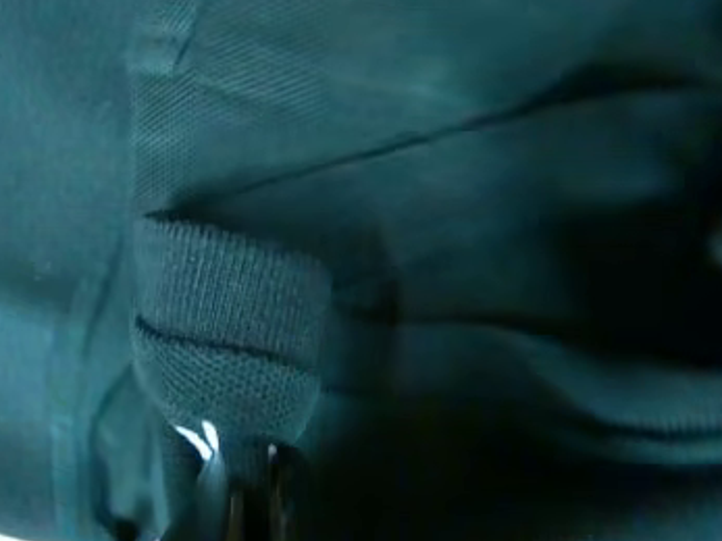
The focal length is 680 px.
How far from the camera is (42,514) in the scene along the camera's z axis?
18.2 cm

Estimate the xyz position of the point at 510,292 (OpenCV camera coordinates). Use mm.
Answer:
(37, 5, 181)

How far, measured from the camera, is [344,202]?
0.162 metres

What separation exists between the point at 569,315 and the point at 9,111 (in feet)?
0.480

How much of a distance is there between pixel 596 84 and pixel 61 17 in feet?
0.400

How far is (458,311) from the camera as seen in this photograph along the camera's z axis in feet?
0.589

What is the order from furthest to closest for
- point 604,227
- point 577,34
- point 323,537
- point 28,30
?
point 604,227 > point 577,34 > point 28,30 > point 323,537

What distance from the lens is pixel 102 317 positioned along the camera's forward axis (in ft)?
0.522

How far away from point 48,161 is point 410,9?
0.286ft

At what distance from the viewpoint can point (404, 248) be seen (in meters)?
0.171

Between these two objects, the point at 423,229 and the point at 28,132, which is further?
the point at 423,229

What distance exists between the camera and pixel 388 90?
15.3 centimetres

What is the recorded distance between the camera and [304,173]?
6.25 inches

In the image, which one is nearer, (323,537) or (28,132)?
(323,537)

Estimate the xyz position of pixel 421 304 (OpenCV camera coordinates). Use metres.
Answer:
(0.015, 0.009, 0.177)

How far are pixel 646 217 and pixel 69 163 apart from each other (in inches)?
5.57

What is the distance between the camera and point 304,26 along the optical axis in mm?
141

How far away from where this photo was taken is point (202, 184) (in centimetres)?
15.0

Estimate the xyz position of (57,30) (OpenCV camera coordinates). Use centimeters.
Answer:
(-6.4, -5.1, 13.4)

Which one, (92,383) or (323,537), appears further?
(92,383)

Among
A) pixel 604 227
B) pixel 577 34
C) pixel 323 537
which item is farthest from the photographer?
pixel 604 227

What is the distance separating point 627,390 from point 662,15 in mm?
93

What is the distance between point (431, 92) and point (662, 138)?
58mm
